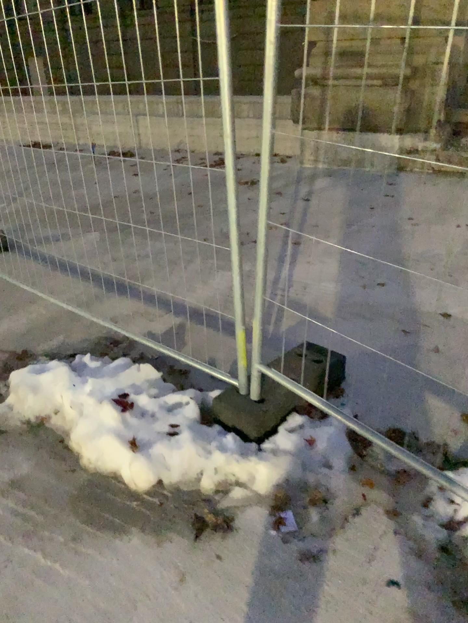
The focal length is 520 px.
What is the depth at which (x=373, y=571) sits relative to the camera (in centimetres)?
154

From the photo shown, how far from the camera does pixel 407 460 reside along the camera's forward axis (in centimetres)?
164

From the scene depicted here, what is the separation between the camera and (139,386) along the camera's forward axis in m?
2.29

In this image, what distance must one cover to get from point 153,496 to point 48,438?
2.03 feet

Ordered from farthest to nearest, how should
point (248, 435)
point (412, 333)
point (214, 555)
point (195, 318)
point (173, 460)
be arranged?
point (195, 318) > point (412, 333) > point (248, 435) > point (173, 460) > point (214, 555)

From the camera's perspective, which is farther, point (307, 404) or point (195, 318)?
point (195, 318)

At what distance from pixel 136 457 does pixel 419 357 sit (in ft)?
5.09

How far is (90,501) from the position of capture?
1841 millimetres

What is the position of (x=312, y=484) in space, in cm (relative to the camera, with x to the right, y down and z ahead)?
(28, 65, 185)

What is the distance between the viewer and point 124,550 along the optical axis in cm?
164

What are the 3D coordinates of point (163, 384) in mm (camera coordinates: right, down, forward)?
(-319, 367, 2363)

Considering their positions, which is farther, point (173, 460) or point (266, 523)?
point (173, 460)

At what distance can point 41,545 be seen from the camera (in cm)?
168

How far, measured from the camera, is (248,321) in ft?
6.59

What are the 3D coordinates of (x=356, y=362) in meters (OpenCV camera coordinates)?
(0.62, 0.29, 2.61)

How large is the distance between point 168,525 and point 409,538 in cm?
78

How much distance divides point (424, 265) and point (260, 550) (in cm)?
265

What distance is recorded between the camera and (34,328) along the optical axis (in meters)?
3.12

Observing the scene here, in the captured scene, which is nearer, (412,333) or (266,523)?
(266,523)

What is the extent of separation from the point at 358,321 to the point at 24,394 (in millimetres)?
1843

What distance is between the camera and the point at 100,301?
9.63 feet

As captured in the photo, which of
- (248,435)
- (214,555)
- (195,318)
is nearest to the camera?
(214,555)

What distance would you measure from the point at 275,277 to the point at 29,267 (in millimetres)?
1667
